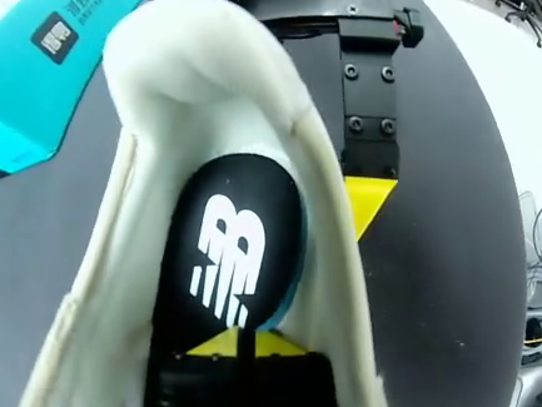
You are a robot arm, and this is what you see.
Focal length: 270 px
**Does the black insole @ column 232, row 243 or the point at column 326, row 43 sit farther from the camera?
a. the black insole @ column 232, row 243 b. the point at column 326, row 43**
b.

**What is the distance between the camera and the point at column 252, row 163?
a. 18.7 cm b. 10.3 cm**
b.

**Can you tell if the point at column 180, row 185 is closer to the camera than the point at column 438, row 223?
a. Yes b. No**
a.

